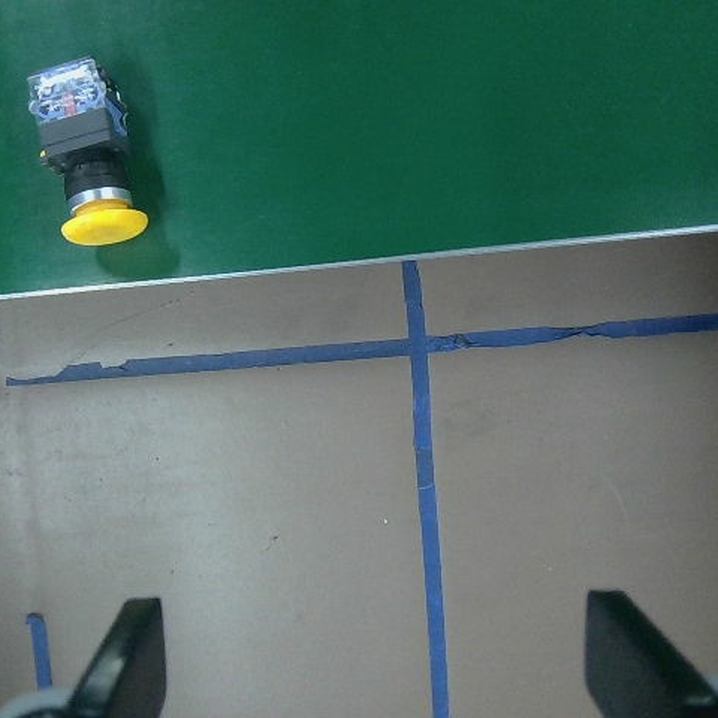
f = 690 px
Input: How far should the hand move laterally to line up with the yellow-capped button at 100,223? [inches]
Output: left 4 inches
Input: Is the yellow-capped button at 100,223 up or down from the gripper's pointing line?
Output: up
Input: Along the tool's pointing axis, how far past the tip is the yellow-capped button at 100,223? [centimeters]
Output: 16 centimeters
